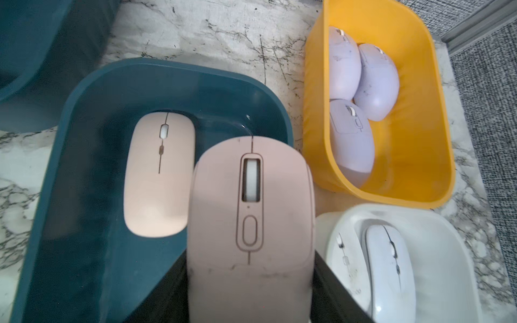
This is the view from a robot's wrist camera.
How big a vertical shift, in the gripper frame, aims the gripper at the pale pink mouse at column 250, row 223? Report lengths in centimetres. Format: JSON Count up as positive. Answer: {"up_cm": 3.5}
Would a 10 centimeters advance of the TCP along its approach vector fall short of the flat pink mouse at column 159, row 178? Format: JSON Answer: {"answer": false}
The flat pink mouse at column 159, row 178 — left of the gripper or not? Format: JSON Answer: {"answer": true}
The flat pink mouse at column 159, row 178: how far above or below the gripper axis, as the wrist camera sees it? Report lengths in centimetres. Format: JSON Positive means up. Answer: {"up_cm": 0.4}
